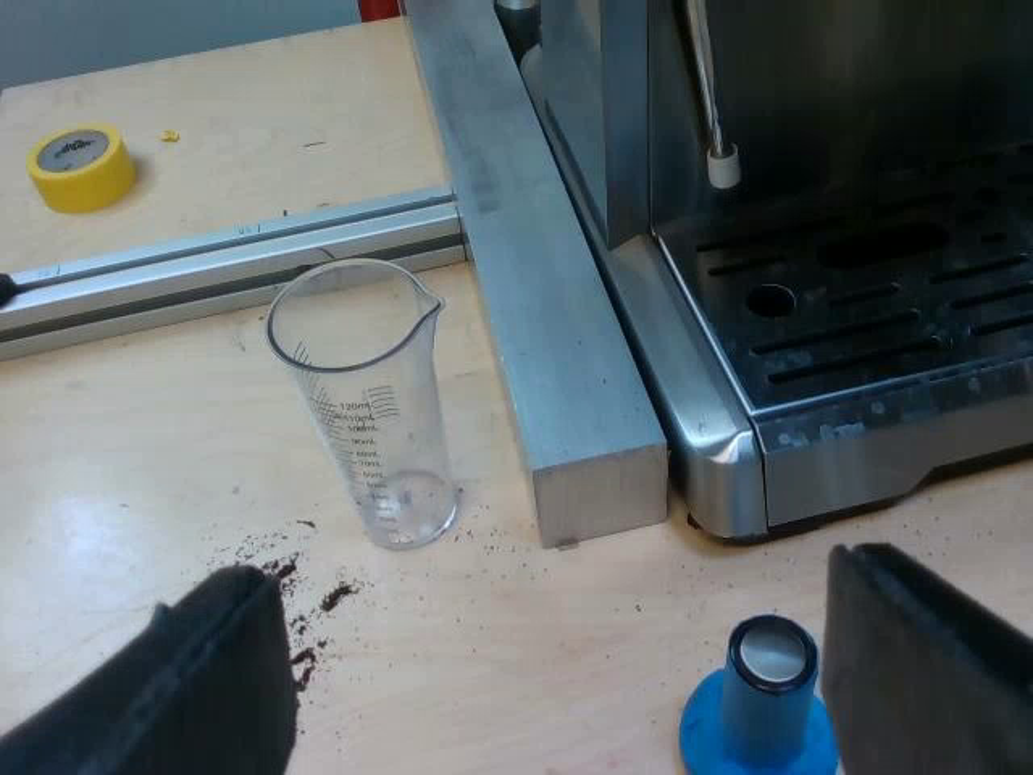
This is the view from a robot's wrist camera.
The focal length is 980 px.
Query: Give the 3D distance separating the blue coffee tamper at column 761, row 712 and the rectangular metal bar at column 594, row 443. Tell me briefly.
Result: approx 4.5 inches
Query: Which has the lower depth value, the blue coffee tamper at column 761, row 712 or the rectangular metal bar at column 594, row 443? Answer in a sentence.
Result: That's the blue coffee tamper.
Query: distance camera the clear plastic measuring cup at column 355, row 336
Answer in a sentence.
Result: The depth is 14.0 inches.
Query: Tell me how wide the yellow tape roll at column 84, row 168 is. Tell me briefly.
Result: Maybe 2.1 inches.
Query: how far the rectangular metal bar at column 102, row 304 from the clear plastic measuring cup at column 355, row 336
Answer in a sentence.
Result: It's about 7.5 inches.
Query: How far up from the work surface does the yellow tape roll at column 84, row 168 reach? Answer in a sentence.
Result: I'd say 0.9 inches.
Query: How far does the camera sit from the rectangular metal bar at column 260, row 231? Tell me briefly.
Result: About 19.5 inches from the camera.
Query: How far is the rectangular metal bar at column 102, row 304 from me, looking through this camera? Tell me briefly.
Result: 18.8 inches, roughly.
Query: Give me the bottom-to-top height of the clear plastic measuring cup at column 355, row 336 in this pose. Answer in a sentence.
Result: Its top is 4.5 inches up.
